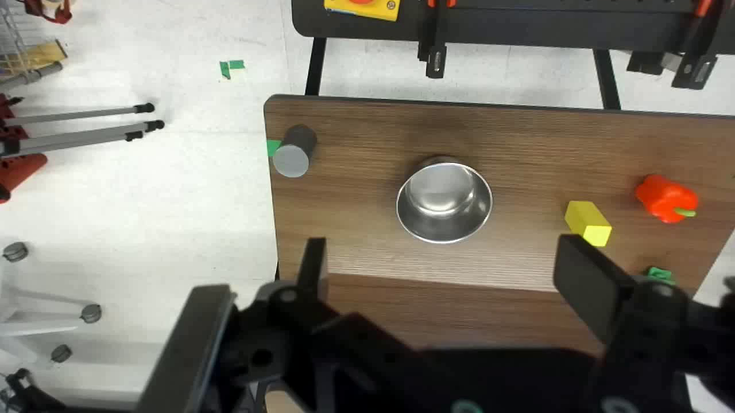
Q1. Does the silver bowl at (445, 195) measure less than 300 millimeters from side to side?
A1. Yes

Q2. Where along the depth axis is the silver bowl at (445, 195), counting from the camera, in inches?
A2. 22.5 inches, roughly.

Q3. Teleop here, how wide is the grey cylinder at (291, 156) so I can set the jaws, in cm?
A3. Just about 3.8 centimeters.

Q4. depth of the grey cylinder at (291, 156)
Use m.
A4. Around 0.491 meters.

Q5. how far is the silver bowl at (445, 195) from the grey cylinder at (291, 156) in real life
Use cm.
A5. Looks like 21.4 centimeters.

